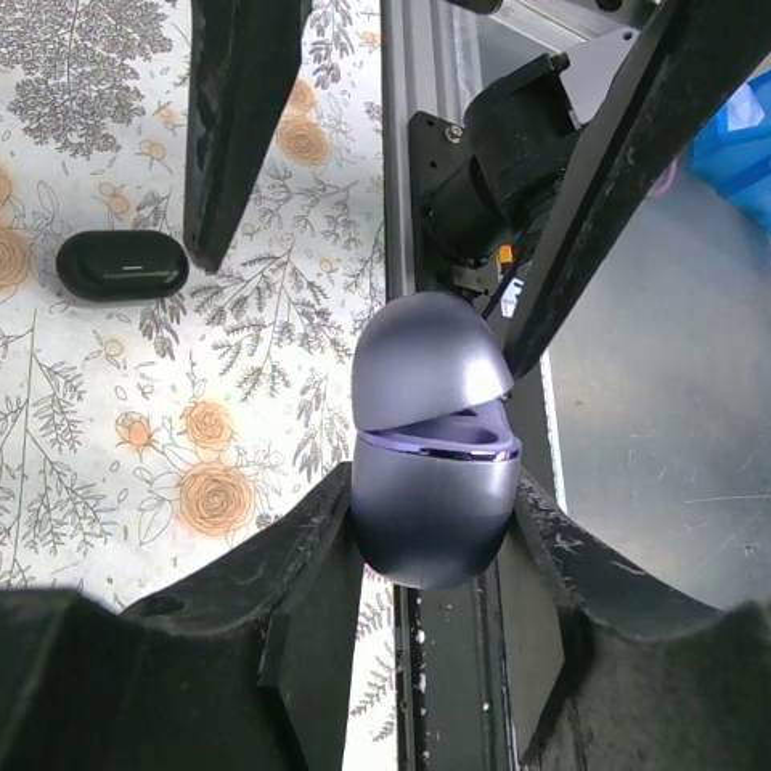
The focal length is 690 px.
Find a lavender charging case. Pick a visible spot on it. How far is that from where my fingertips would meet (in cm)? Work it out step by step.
Where the fingertips would meet: pixel (430, 480), depth ≈ 14.9 cm
Lavender charging case: pixel (439, 448), depth ≈ 10.5 cm
Forward = object depth − fingertip depth = 10.5 − 14.9 = -4.4 cm
Right of the fingertips ≈ 0.2 cm
Down from the fingertips ≈ -1.0 cm
Straight-line distance = √(forward² + right² + down²) = √((-4.4)² + 0.2² + (-1.0)²) = 4.5 cm
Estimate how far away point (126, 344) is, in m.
0.37
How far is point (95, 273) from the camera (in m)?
0.36
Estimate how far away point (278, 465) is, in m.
0.40
